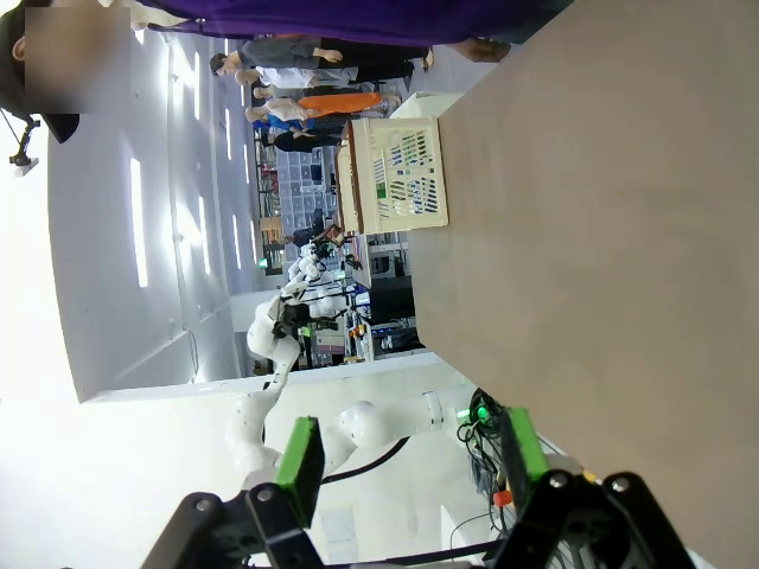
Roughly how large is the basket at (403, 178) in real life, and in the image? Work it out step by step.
True span ≈ 23.3 cm
Opposite edges: (394, 119), (406, 230)
Apparent span = √((406 - 394)² + (230 - 119)²) = 112 px
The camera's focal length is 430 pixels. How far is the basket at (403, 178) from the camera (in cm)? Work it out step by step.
Depth = focal length · true span / apparent span = 430 · 23.3 / 112 = 89.5 cm
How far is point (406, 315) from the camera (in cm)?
314.6
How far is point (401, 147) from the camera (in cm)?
84.8
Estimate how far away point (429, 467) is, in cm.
200.5
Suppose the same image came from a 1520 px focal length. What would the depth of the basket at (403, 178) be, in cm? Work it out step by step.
Depth = focal length · true span / apparent span = 1520 · 23.3 / 112 = 316.2 cm
